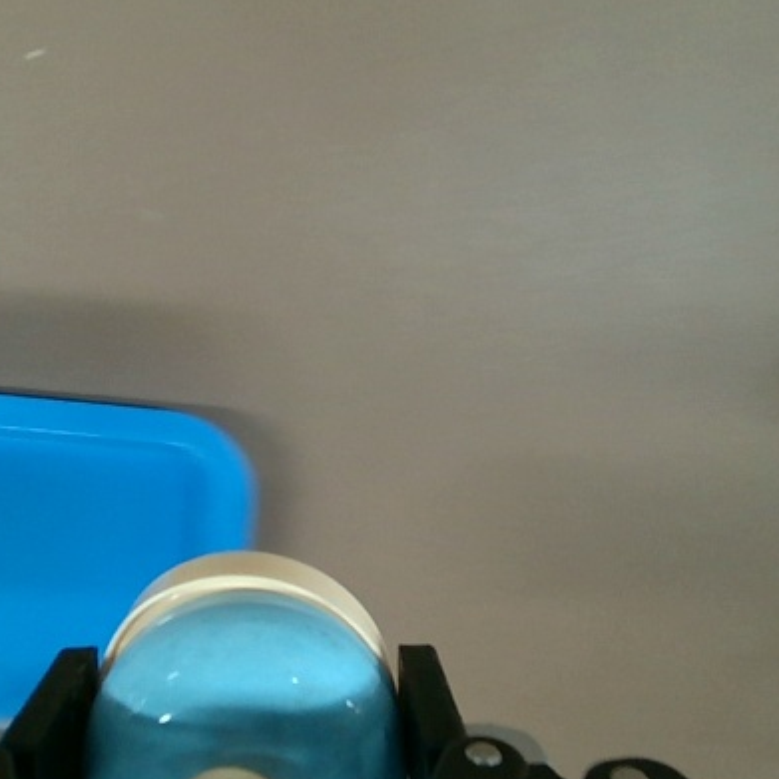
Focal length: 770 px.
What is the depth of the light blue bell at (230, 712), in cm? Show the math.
Actual size ≈ 5.3 cm
Edges: (92, 712), (397, 712)
Size in pixels = 397 − 92 = 305 px
Depth = focal length × actual size ÷ size in pixels = 770 × 5.3 ÷ 305 = 13.4 cm
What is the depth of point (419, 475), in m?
0.357
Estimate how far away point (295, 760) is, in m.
0.122
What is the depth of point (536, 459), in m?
0.357
